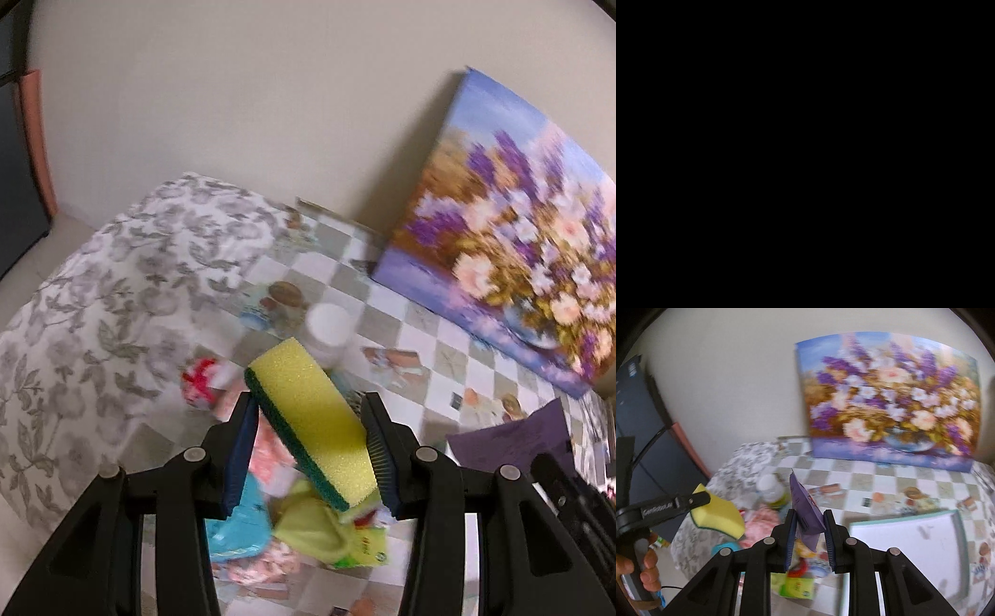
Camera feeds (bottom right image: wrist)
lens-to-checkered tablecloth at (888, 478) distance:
36 cm.
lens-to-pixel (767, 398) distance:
53 cm.
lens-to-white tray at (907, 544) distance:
23 cm.
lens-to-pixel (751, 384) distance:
50 cm.
